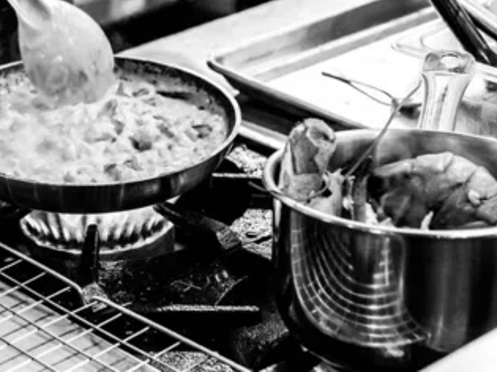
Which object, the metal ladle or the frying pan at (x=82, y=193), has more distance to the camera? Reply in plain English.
Comparing how far the metal ladle and the frying pan at (x=82, y=193) are from the camera, the farther is the metal ladle.
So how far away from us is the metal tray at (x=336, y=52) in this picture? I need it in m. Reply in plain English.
The depth at the metal tray at (x=336, y=52) is 1.82 meters.
